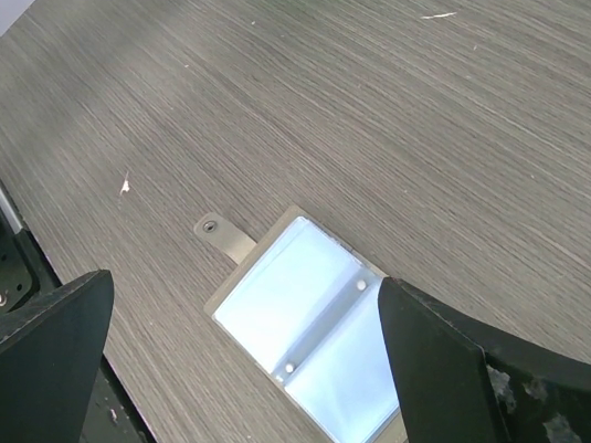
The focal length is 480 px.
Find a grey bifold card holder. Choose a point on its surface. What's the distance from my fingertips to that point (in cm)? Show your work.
Where the fingertips would meet: at (240, 286), depth: about 14.9 cm
Grey bifold card holder: at (294, 303), depth: about 32.3 cm
Forward = object depth - fingertip depth = 32.3 - 14.9 = 17.4 cm
Right of the fingertips: about 3.3 cm
Down from the fingertips: about 3.1 cm
Distance = sqrt(forward^2 + right^2 + down^2) = sqrt(17.4^2 + 3.3^2 + 3.1^2) = 18.0 cm
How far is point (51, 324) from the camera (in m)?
0.107
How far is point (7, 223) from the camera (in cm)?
46.4
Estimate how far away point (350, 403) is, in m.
0.293
